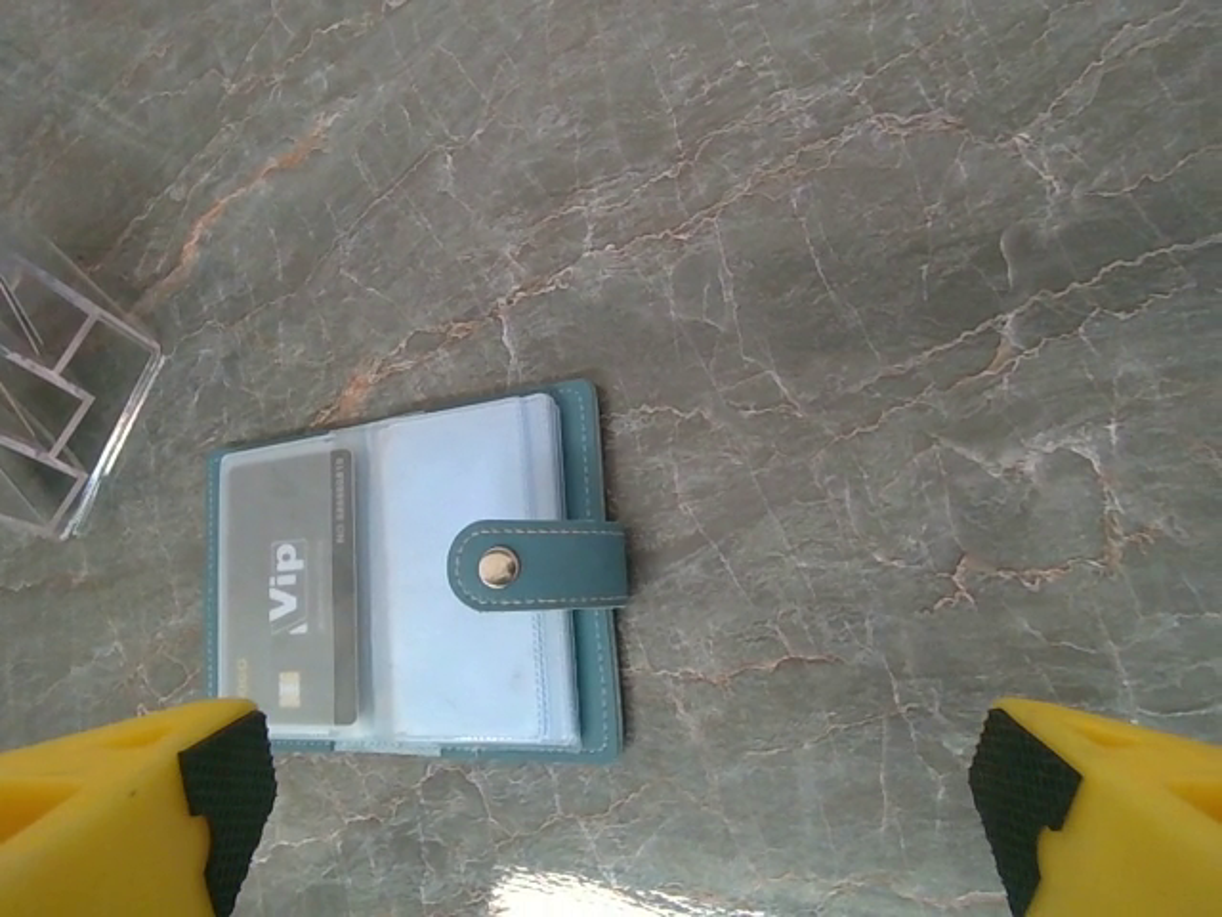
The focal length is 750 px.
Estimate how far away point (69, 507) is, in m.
0.309
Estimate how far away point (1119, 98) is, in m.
0.167
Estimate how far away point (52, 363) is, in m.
0.273
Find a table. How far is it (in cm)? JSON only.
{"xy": [860, 285], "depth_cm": 18.7}
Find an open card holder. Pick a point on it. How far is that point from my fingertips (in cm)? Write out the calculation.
Where the fingertips would meet: pixel (621, 733), depth: about 9.3 cm
Open card holder: pixel (470, 669), depth: about 21.0 cm
Forward = object depth - fingertip depth = 21.0 - 9.3 = 11.7 cm
Right of the fingertips: about -4.2 cm
Down from the fingertips: about 2.6 cm
Straight-line distance = sqrt(forward^2 + right^2 + down^2) = sqrt(11.7^2 + (-4.2)^2 + 2.6^2) = 12.7 cm
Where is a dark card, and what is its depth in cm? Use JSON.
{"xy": [291, 593], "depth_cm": 24.0}
